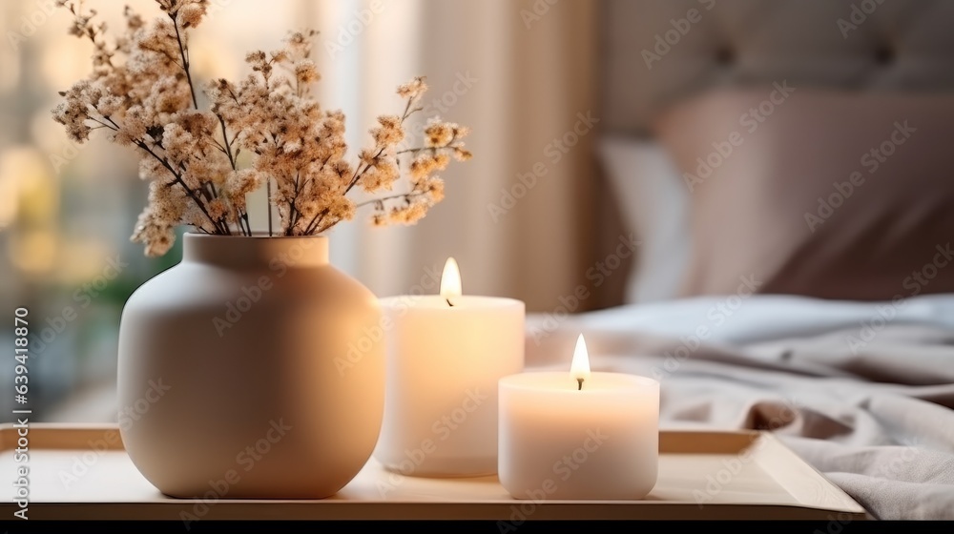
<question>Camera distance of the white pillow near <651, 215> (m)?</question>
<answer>3.1</answer>
